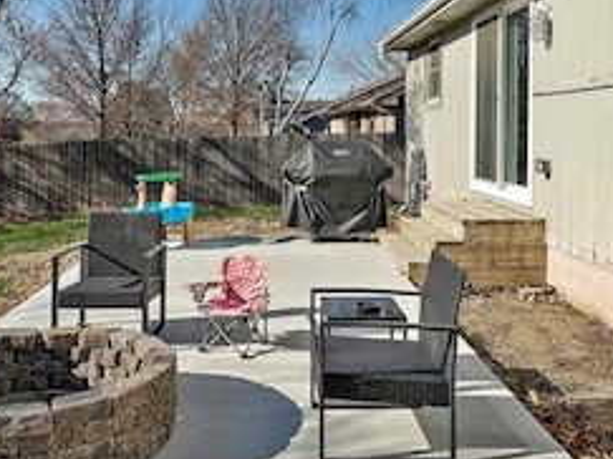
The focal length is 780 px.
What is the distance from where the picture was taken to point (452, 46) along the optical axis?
36.7 feet

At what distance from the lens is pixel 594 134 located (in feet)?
22.0

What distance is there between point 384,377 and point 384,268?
5.28m

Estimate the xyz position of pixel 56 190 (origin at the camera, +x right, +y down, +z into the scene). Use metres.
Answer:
(-5.52, -0.91, 17.16)

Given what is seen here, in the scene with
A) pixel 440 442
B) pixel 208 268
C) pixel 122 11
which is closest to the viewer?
pixel 440 442

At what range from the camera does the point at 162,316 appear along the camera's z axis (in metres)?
6.05

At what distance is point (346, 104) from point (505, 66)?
15644mm

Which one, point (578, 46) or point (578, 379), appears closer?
point (578, 379)

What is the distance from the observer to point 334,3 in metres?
31.9

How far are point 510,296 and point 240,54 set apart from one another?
27.8 m

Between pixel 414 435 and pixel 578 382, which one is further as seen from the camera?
pixel 578 382

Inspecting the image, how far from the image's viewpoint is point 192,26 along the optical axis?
33123 millimetres

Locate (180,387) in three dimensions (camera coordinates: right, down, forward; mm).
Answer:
(-760, 916, 4854)

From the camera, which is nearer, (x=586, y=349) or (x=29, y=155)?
(x=586, y=349)

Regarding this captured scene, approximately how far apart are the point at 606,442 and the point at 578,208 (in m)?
3.31

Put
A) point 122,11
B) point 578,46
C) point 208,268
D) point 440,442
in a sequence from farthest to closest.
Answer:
point 122,11, point 208,268, point 578,46, point 440,442

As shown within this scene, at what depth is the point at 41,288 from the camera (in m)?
8.00

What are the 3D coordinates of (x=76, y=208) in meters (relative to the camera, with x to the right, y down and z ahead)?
(-5.09, -0.53, 17.31)

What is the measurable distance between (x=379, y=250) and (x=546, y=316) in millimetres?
3620

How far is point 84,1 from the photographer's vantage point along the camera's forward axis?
26608mm

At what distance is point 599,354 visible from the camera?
5.80 m

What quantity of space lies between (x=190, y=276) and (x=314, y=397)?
13.8 ft

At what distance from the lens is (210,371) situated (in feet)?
17.0
